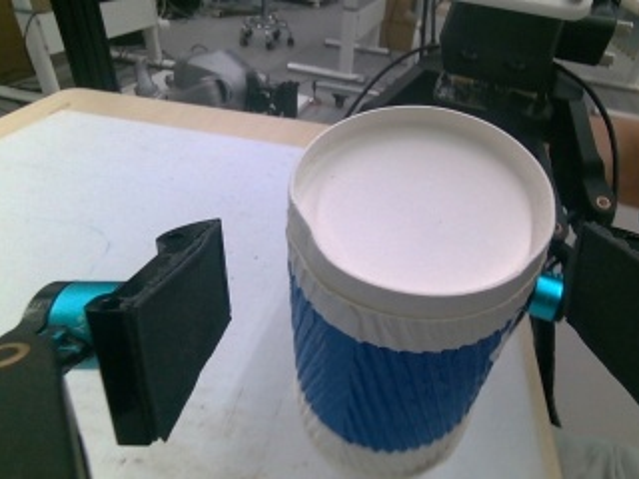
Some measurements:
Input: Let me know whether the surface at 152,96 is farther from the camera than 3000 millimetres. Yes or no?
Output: no
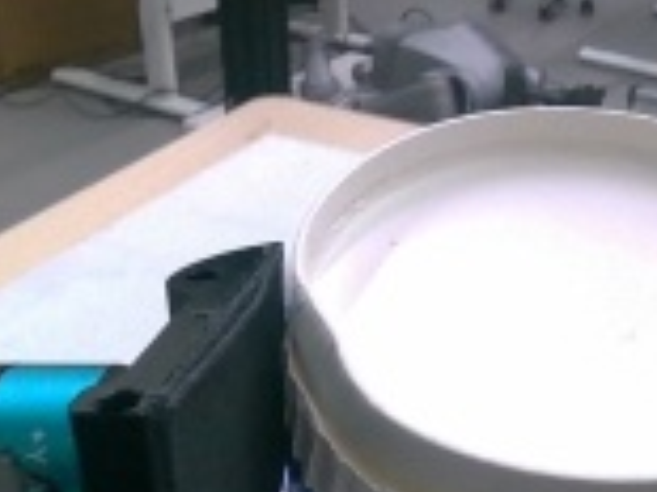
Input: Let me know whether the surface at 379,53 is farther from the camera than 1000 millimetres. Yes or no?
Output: yes
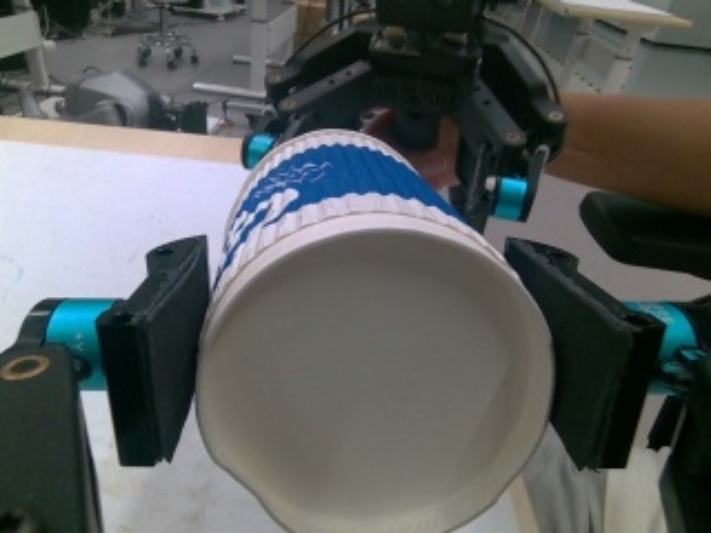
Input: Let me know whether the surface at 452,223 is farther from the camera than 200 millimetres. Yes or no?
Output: no
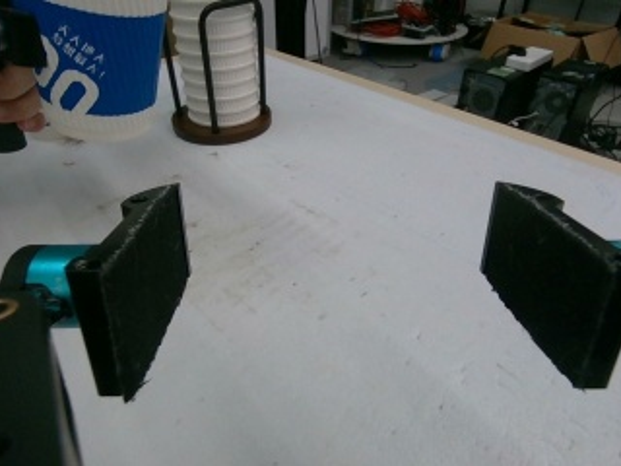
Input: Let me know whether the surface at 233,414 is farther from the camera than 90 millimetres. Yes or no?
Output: yes
